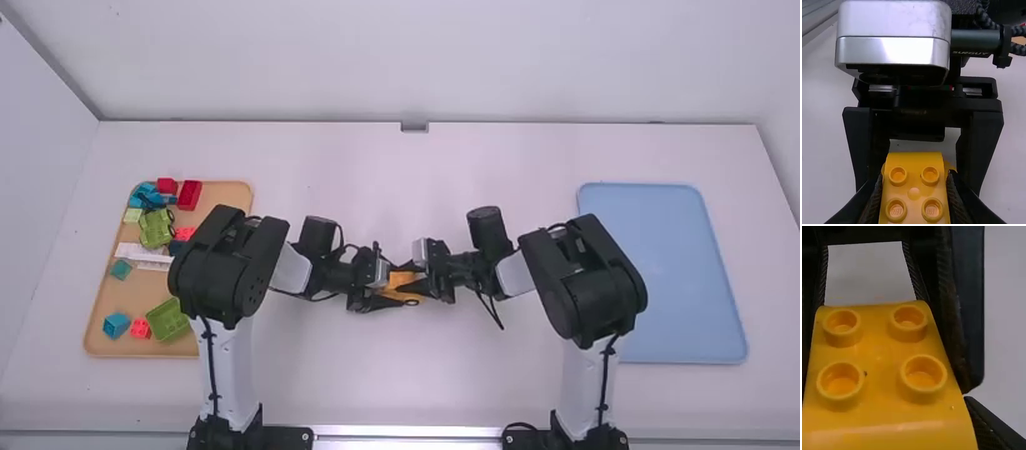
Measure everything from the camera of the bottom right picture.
Operator: In its own camera frame, must the tool tip rise or drop to point straight at the curved yellow block @ [874, 358]?
Robot: Up
